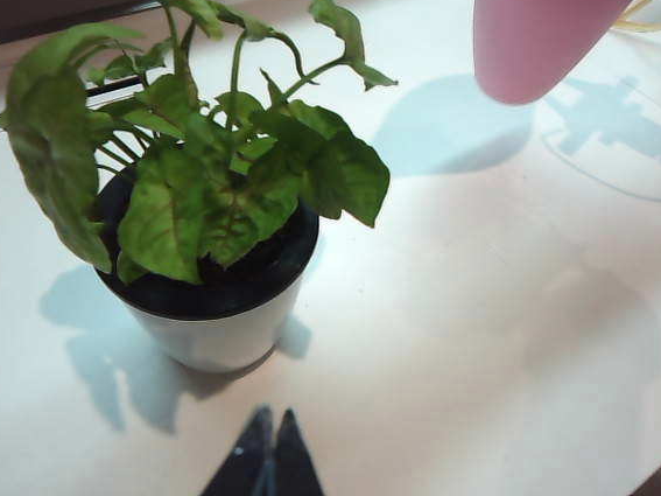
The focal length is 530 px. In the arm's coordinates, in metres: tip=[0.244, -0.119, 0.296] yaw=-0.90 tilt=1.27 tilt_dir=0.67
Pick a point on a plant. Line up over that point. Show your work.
Plant: at (223, 168)
Spot straight below the gripper: below the image
Error right in the image ~ -0.037 m
Error up in the image ~ 0.137 m
Image right, in the arm's axes = (cos(yaw), sin(yaw)) = (cos(-0.90), sin(-0.90)) = (0.622, -0.783)
Image up, in the arm's axes = (-sin(yaw), cos(yaw)) = (0.783, 0.622)
Move = error right * image right + error up * image up = -0.037 * (0.622, -0.783) + 0.137 * (0.783, 0.622) = (0.084, 0.114) m
Target = tip + move = (0.244, -0.119) + (0.084, 0.114) = (0.328, -0.005) m
Length of the move = sqrt(0.084**2 + 0.114**2) = 0.142 m
Lined up to begin with (within 0.02 m)? 0.142 >= 0.02, so no
